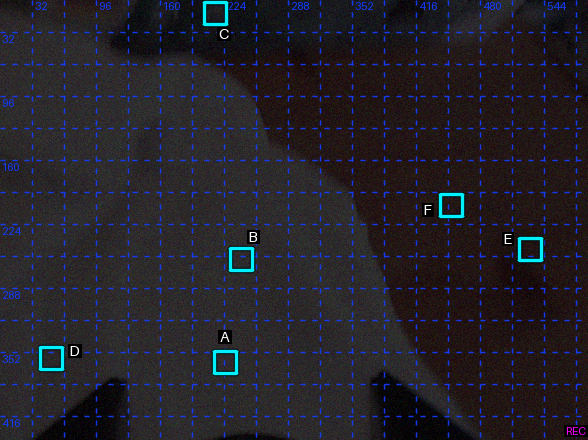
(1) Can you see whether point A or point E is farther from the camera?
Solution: Point E, it's more distant.
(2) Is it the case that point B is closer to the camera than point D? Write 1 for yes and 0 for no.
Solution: 0
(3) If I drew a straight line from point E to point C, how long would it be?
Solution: Around 189 mm, point to point.
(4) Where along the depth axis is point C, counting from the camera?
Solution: That's 413 mm.
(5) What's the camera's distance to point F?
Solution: Around 445 mm.
